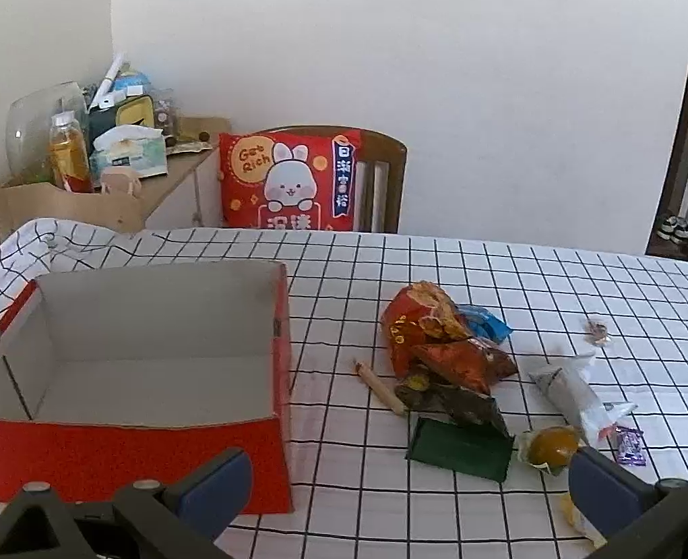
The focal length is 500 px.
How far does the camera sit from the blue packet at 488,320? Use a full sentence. The camera is separated from the blue packet at 488,320 by 51.9 cm.
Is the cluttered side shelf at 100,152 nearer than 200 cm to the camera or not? Yes.
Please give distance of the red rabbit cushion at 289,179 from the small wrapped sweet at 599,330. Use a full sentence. The estimated distance from the small wrapped sweet at 599,330 to the red rabbit cushion at 289,179 is 85.5 cm.
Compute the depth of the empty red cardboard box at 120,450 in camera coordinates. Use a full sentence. Looking through the camera, the empty red cardboard box at 120,450 is about 29.8 cm away.
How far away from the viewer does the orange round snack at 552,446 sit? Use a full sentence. The orange round snack at 552,446 sits 37.0 cm from the camera.
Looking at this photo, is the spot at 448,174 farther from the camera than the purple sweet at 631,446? Yes.
